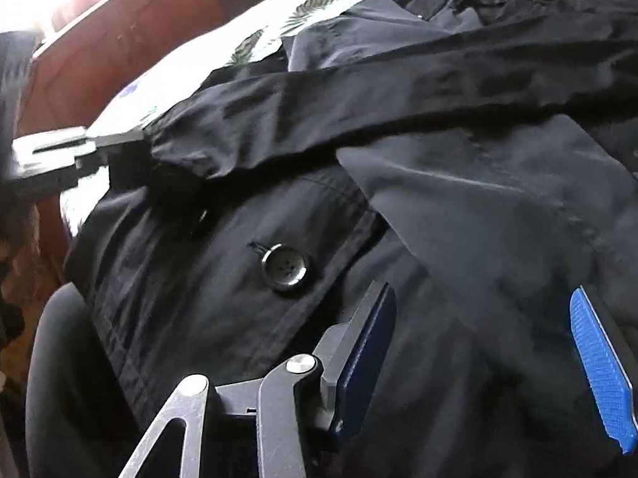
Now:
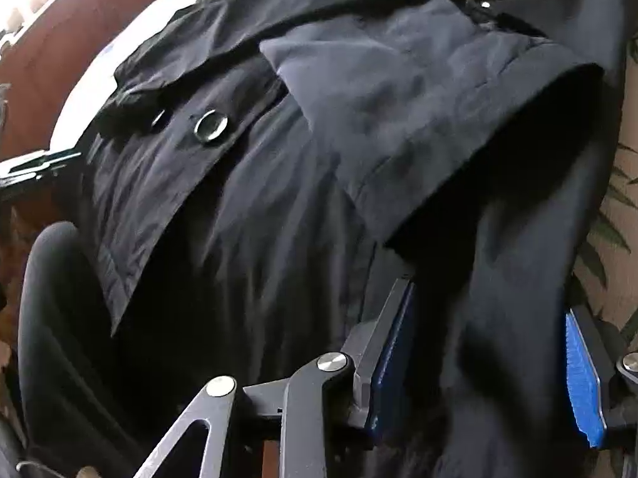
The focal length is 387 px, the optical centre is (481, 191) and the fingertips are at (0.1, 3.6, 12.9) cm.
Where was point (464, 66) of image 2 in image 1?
out of view
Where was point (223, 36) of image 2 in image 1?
[285, 126]
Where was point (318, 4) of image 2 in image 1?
[418, 107]
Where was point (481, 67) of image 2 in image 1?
out of view
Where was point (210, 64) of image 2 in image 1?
[271, 164]
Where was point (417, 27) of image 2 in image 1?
[556, 165]
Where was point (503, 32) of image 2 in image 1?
out of view
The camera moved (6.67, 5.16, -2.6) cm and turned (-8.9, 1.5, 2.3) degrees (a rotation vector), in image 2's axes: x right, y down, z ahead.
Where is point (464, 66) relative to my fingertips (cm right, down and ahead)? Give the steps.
In image 1: out of view, so can't triangulate
Estimated depth ≈ 16.1 cm
Right of the camera ≈ -0.7 cm
Down from the camera ≈ -5.4 cm
From the fingertips = (right, down, depth) - fingertips = (-0.7, -5.4, 16.1) - (0.1, 3.6, 12.9) = (-0.8, -9.0, 3.2) cm
If I closed now, would that point be between the fingertips? no
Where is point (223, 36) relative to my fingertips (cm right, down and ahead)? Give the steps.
In image 1: (285, 126)
Lens distortion: too large to triangulate
Estimated depth ≈ 22.6 cm
Right of the camera ≈ -19.4 cm
Down from the camera ≈ -11.7 cm
From the fingertips = (right, down, depth) - fingertips = (-19.4, -11.7, 22.6) - (0.1, 3.6, 12.9) = (-19.5, -15.3, 9.7) cm
If I closed now, would that point be between the fingertips? no
